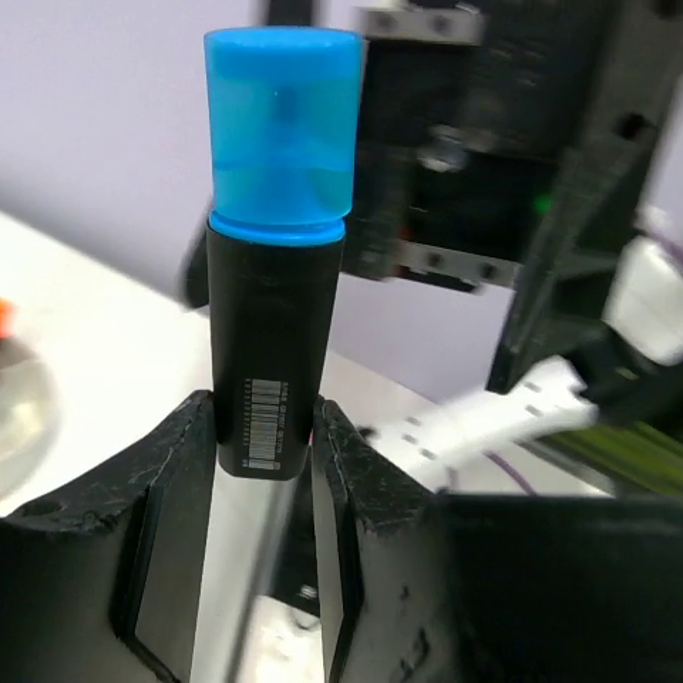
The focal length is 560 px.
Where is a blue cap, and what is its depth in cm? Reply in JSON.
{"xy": [283, 86], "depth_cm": 9.2}
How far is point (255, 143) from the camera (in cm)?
9.8
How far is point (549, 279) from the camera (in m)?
0.135
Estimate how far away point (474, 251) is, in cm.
20.9
